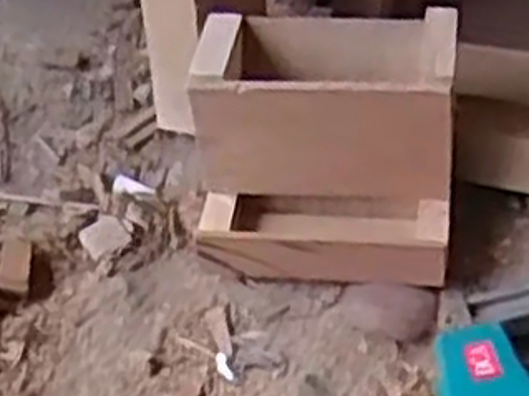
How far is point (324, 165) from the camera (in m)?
0.692
